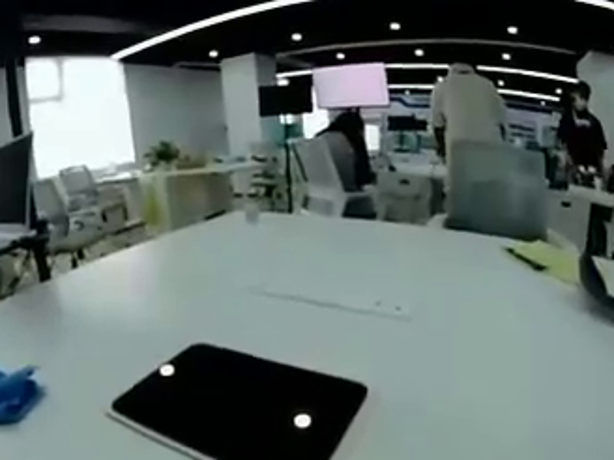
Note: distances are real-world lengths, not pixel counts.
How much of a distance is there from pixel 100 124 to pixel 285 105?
2.592 metres

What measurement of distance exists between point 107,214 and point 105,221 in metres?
0.203

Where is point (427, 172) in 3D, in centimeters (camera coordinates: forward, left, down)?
(274.6, -87.3, -42.9)

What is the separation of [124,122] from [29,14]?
2291 mm

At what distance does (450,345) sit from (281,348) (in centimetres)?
21.7

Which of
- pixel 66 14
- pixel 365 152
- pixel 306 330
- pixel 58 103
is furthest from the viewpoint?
pixel 58 103

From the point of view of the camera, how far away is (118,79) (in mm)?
4914

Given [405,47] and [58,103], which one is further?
[405,47]

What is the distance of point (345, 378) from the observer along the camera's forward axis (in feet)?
1.281

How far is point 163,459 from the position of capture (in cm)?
27.4

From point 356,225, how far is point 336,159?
3.904 ft

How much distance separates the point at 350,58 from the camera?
655.0 centimetres

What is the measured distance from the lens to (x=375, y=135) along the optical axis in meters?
3.132

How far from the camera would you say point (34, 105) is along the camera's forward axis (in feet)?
12.504

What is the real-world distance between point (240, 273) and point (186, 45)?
5.783 m

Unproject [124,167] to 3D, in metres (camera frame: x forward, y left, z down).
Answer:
(4.909, 2.396, -0.929)

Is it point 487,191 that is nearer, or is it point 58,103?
point 487,191

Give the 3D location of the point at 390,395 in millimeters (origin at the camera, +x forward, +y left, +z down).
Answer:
(370, -90, 161)

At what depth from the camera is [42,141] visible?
392.6 centimetres

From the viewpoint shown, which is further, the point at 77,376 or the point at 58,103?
the point at 58,103

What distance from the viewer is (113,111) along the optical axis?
191.91 inches

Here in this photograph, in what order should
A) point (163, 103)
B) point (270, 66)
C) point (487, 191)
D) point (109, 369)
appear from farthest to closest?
point (270, 66) → point (163, 103) → point (487, 191) → point (109, 369)

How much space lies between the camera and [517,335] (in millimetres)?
485
